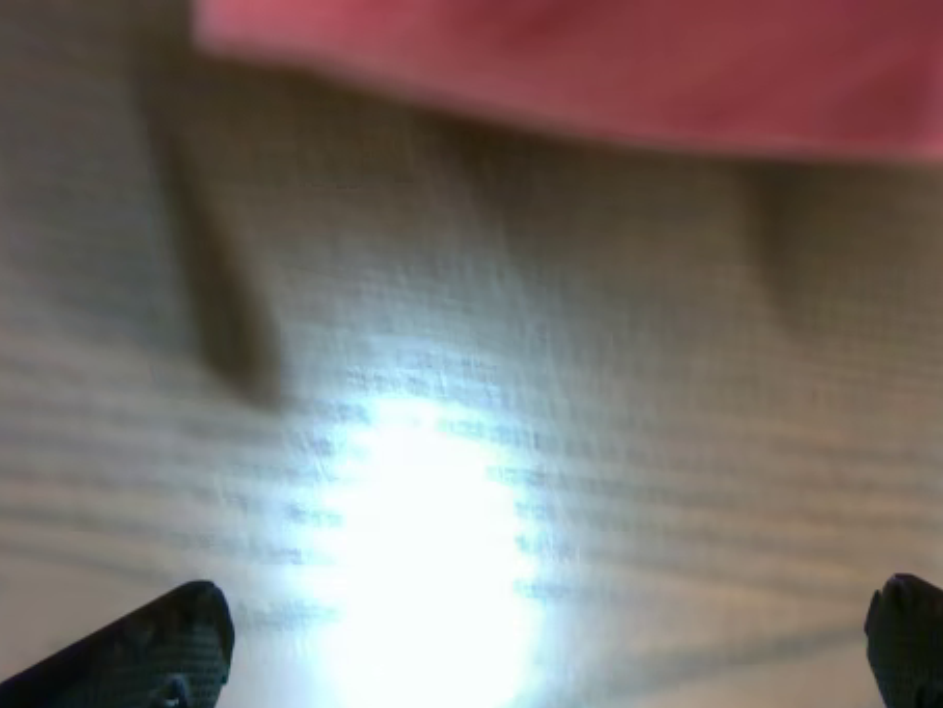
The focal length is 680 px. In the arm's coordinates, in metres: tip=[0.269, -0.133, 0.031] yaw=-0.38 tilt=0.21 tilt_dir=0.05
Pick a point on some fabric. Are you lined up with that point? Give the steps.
Fabric: at (908, 79)
Spot straight below the gripper: (505, 467)
Error right in the picture ≈ 0.073 m
Error up in the picture ≈ 0.073 m
Picture right, in the arm's axes = (cos(yaw), sin(yaw)) = (cos(-0.38), sin(-0.38)) = (0.929, -0.371)
Picture up, in the arm's axes = (-sin(yaw), cos(yaw)) = (0.371, 0.929)
Move = error right × picture right + error up × picture up = 0.073 × (0.929, -0.371) + 0.073 × (0.371, 0.929) = (0.095, 0.041) m
Goal = tip + move = (0.269, -0.133) + (0.095, 0.041) = (0.364, -0.092) m
Distance to move = √(0.095² + 0.041²) = 0.103 m
Lined up (within 0.02 m)? 0.103 ≥ 0.02, so no
